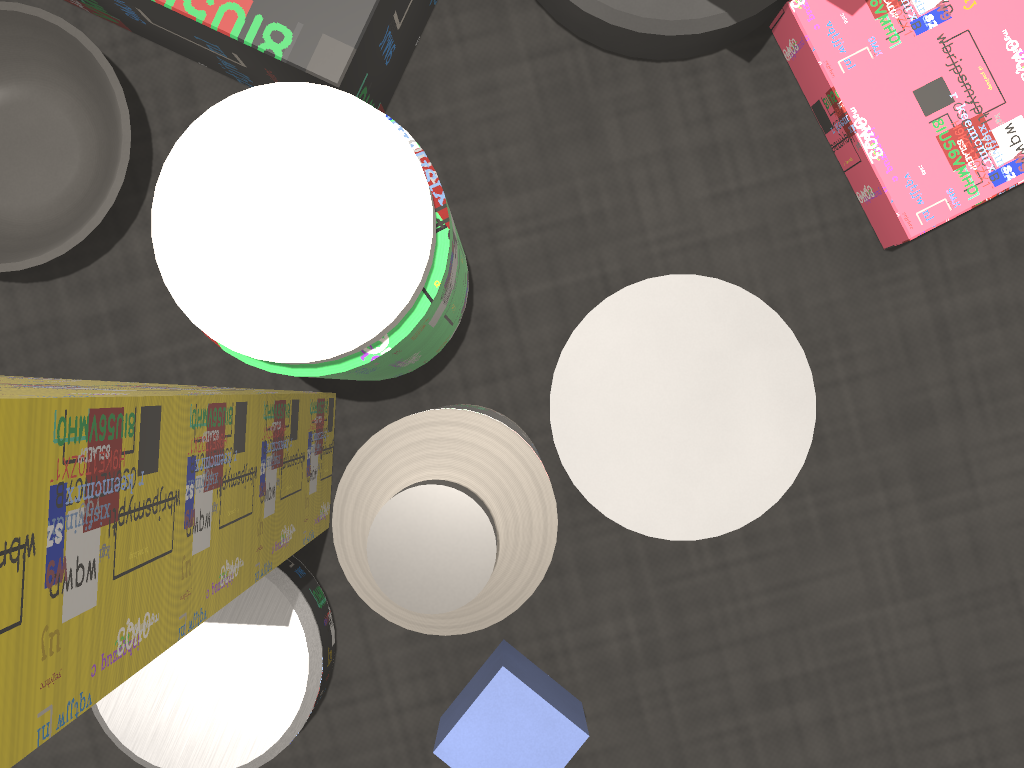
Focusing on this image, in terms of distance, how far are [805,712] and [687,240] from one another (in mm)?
187

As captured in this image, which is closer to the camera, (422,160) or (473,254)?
(422,160)

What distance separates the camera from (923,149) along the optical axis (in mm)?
371

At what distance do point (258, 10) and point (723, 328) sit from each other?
199 millimetres

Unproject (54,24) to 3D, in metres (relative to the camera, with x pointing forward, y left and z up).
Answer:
(0.370, 0.163, 0.128)

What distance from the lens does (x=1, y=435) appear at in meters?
0.137

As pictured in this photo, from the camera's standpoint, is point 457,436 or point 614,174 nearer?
point 457,436

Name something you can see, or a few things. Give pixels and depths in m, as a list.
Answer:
- bottle (446, 520): 0.239 m
- cube (511, 718): 0.358 m

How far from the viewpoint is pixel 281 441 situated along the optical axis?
1.003 ft

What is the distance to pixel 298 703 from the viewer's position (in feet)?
1.187

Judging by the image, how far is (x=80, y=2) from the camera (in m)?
0.386

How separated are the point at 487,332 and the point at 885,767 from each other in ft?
0.742

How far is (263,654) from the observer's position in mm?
362

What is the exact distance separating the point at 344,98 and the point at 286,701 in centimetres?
21.5

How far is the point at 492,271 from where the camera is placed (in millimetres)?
398

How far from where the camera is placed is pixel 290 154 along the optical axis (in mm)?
251

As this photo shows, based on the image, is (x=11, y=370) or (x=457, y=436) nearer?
(x=457, y=436)

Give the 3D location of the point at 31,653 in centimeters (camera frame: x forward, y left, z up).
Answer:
(14.9, 6.9, -3.9)
